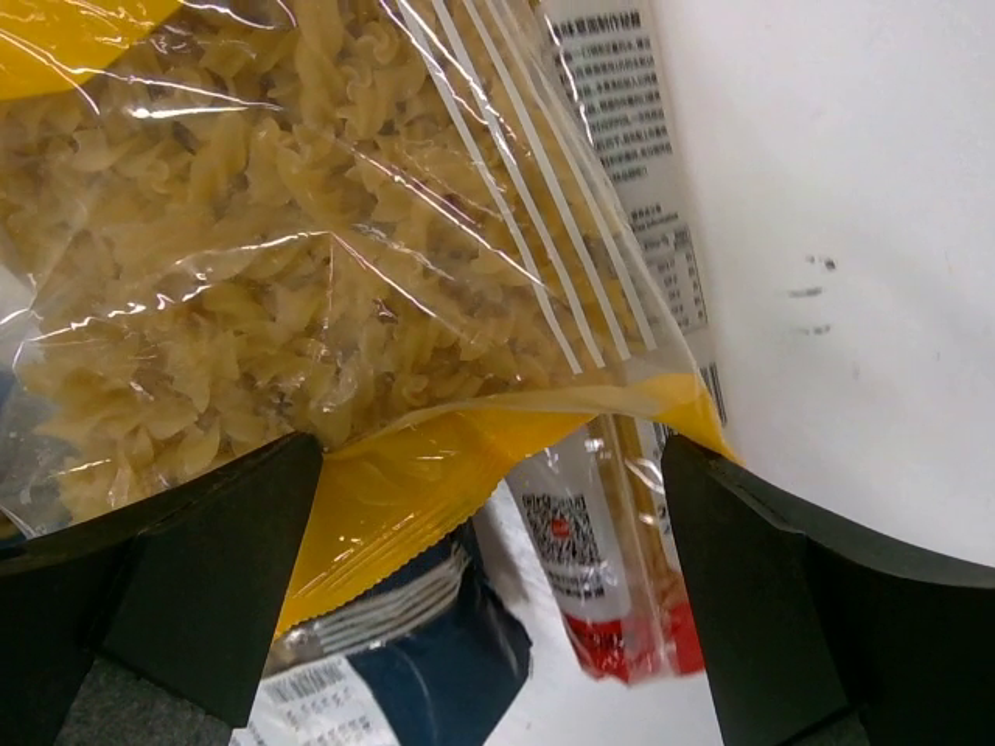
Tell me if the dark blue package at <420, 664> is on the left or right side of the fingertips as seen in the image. Left
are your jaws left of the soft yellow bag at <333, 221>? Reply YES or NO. NO
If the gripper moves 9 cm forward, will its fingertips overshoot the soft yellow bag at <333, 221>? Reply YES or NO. YES
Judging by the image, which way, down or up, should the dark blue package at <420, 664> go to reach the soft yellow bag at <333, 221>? Up
